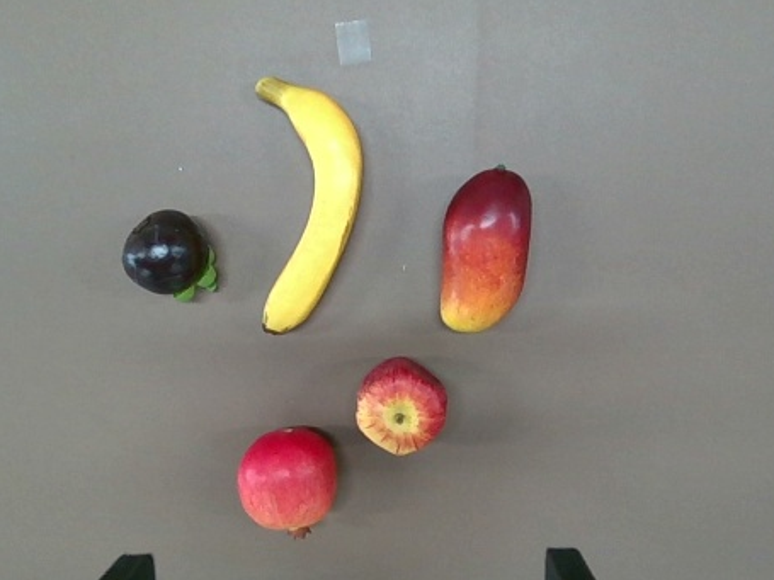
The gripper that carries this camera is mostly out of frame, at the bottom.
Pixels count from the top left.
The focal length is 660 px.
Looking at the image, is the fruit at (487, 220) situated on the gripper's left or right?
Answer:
right
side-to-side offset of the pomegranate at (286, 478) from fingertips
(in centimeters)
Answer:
7.1 centimeters to the left
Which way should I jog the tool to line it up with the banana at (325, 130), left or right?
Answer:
left
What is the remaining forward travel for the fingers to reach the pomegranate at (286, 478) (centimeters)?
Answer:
31.2 centimeters
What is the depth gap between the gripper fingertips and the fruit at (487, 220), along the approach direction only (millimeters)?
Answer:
299 millimeters
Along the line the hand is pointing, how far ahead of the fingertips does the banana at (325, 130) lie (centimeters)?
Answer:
32.0 centimeters
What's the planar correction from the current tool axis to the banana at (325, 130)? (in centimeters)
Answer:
4.1 centimeters to the left; 16.8 centimeters up
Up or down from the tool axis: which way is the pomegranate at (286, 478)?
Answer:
down
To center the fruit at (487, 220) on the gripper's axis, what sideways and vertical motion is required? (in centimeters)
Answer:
7.2 centimeters to the right; 10.3 centimeters up
